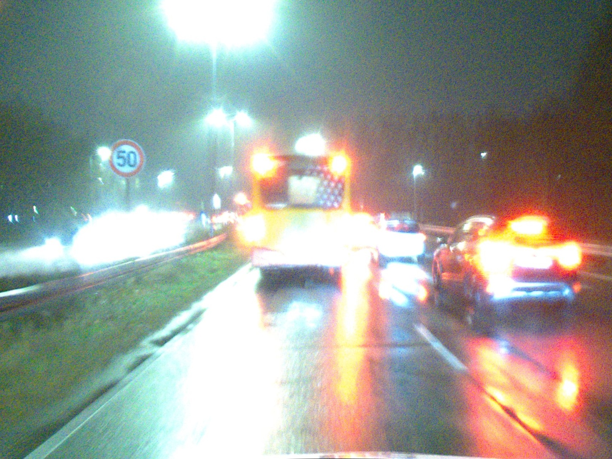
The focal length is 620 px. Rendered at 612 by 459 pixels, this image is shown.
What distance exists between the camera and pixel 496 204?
41.7 m

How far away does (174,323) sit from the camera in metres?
9.55

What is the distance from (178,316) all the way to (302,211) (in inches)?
212

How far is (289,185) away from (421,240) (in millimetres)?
7882

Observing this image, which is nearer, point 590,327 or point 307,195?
point 590,327

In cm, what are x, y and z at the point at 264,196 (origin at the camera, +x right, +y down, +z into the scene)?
(-99, -77, 1497)

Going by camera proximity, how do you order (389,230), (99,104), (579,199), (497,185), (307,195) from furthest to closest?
(497,185)
(579,199)
(389,230)
(307,195)
(99,104)

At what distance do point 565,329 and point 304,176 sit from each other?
8.26 meters

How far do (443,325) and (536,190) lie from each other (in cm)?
2711

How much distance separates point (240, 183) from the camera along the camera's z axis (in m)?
67.2

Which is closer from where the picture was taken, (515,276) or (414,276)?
(515,276)

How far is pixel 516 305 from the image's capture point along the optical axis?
9.36 meters

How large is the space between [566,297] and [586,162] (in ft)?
76.0

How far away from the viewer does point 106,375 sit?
250 inches

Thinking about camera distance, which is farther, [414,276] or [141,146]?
[414,276]

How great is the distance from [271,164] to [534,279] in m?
7.48

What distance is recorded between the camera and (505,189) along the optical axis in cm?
4027

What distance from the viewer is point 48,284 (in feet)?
26.1

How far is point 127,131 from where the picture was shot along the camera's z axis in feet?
41.4

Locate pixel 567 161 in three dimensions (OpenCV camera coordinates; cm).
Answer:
(1415, -350, 3275)

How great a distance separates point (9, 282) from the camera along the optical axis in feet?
25.5

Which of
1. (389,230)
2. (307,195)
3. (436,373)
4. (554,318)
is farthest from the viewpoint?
(389,230)

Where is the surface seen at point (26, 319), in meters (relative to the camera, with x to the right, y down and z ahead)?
(-3.26, 1.01, 7.40)
